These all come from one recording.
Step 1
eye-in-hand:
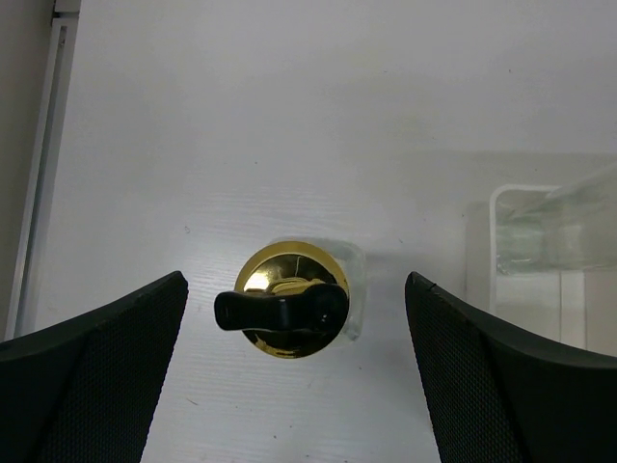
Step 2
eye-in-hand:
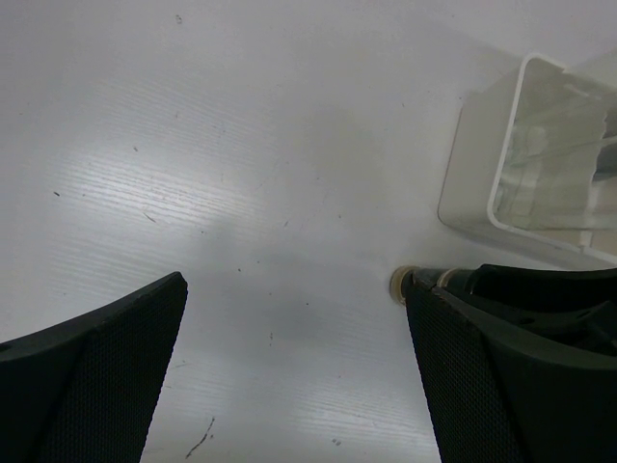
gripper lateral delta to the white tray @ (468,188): 0.14 m to the right
